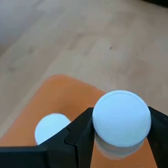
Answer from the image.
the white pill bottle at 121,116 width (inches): 1.3
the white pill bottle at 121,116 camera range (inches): 3.5
